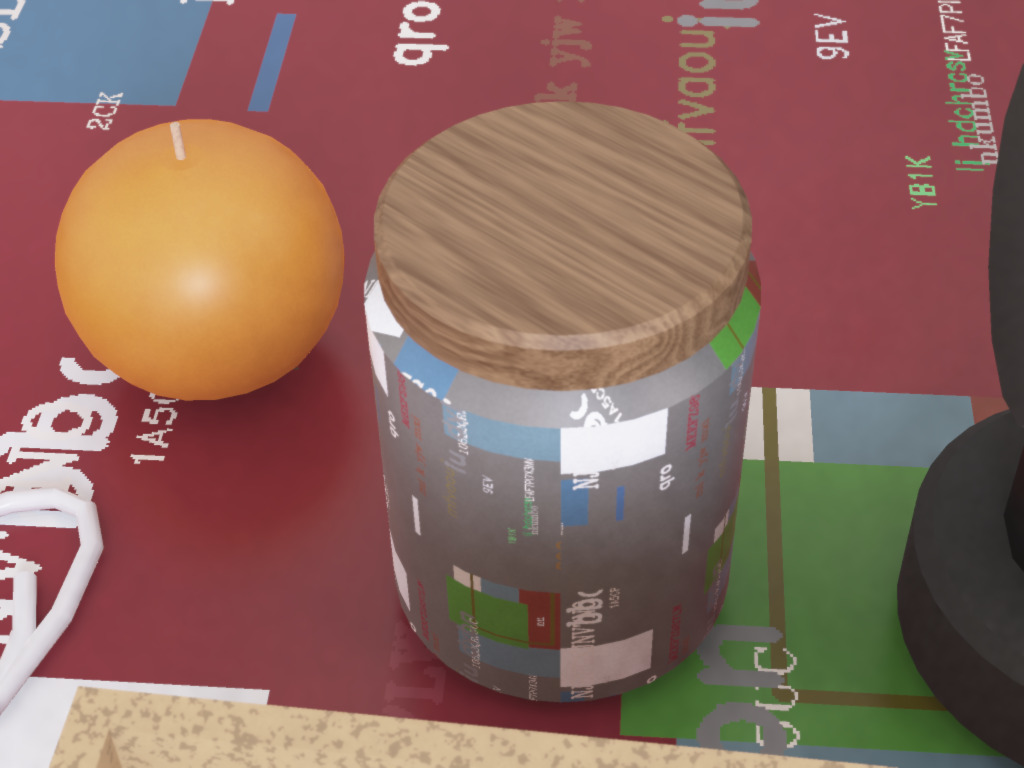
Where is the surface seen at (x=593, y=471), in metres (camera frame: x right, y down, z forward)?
(0.016, 0.017, 0.342)

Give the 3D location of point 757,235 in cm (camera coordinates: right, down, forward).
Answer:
(7.5, -4.5, 52.3)

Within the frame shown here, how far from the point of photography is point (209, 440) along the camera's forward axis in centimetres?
46.8

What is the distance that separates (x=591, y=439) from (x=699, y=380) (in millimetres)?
25

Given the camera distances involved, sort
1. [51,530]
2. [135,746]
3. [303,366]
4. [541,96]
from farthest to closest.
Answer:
[541,96] > [303,366] > [51,530] > [135,746]

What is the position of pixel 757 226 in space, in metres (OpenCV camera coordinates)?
(0.075, -0.048, 0.525)

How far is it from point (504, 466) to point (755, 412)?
14.5 centimetres

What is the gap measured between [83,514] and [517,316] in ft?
0.554

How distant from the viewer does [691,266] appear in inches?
13.16

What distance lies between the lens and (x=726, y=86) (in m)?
0.576

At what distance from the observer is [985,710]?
1.266ft

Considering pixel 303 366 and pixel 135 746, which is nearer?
pixel 135 746

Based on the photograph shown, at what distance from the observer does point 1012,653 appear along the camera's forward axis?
0.373m

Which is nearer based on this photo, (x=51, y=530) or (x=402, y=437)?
(x=402, y=437)

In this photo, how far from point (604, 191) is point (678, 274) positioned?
29mm

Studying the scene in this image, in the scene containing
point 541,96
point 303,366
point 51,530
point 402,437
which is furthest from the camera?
point 541,96

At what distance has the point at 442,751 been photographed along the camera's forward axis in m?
0.260

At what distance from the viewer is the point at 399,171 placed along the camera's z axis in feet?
1.170

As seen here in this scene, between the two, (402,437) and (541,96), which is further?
(541,96)

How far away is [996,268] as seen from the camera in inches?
14.18

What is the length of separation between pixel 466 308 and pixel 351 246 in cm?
20.1

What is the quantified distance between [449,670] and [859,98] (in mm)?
261

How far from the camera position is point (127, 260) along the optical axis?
0.430 m
